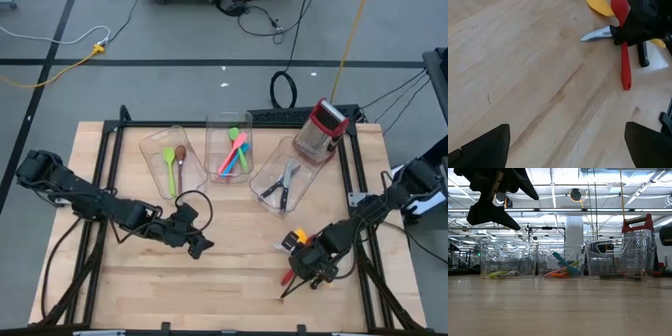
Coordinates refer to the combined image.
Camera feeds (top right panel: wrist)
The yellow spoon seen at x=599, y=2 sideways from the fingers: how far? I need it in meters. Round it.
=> right by 0.09 meters
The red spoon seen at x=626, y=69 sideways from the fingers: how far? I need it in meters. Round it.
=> right by 0.13 meters
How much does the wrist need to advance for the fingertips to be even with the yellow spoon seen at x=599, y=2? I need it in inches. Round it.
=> roughly 12 inches
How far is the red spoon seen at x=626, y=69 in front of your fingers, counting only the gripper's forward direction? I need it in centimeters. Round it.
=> roughly 26 centimeters
